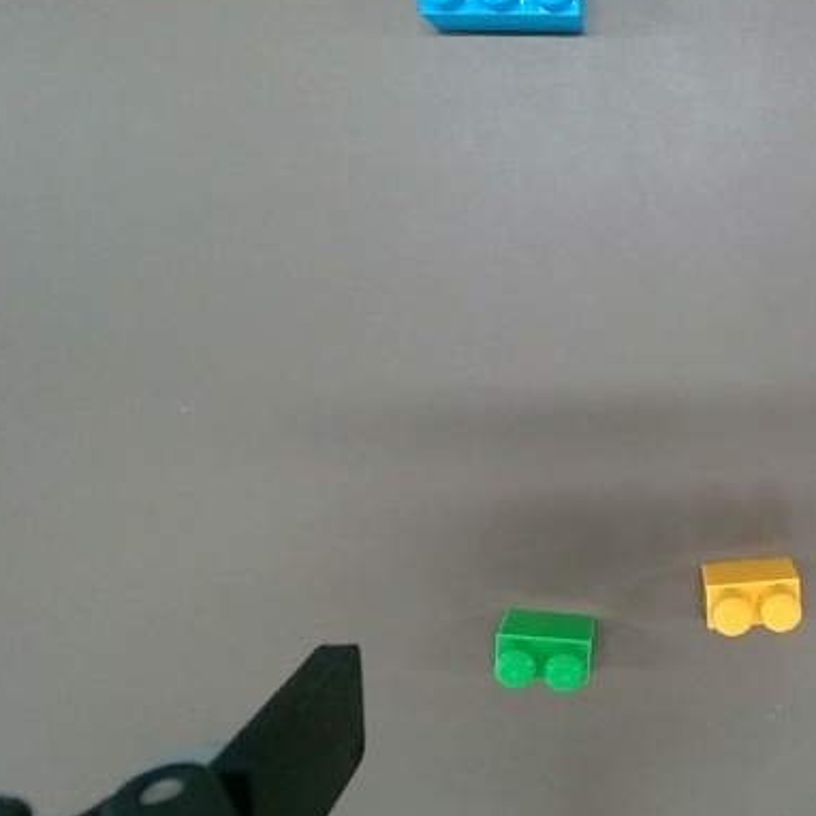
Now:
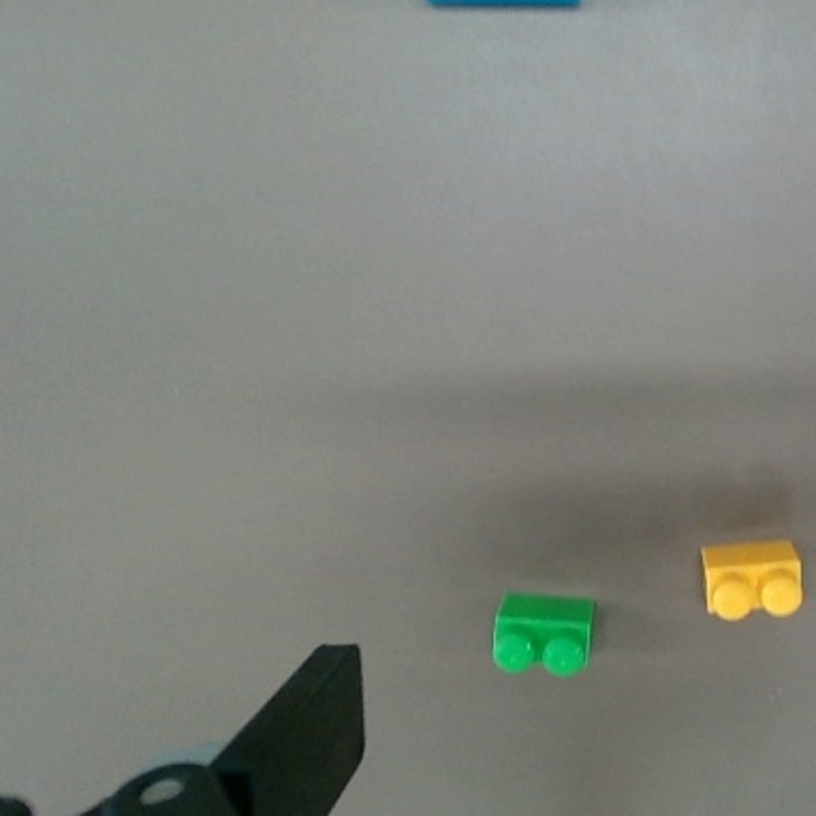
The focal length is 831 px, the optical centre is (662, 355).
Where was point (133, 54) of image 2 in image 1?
[148, 79]
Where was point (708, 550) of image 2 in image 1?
[708, 567]
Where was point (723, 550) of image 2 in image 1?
[723, 567]
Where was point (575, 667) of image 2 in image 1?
[576, 683]
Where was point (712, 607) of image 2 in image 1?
[712, 624]
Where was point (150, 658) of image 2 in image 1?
[155, 673]
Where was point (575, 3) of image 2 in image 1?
[579, 30]
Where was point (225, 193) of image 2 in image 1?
[235, 214]
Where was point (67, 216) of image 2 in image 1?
[81, 236]
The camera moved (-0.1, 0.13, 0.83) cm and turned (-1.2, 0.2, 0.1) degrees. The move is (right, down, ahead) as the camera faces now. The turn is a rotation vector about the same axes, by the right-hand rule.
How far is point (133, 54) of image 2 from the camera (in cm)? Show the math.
In image 1: (148, 79)
Lens distortion: small
With the camera's turn undone = (148, 79) rotated by (1.2, -0.2, -0.1) degrees = (140, 60)
Shift in x = 140 - 133 = 7 px, too small to triangulate
Depth by eye ≈ 50.5 cm
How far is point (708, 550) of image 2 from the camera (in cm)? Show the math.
In image 1: (708, 567)
Lens distortion: small
With the camera's turn undone = (708, 567) rotated by (1.2, -0.2, -0.1) degrees = (705, 548)
Shift in x = 705 - 708 = -3 px, too small to triangulate
Depth by eye ≈ 56.7 cm
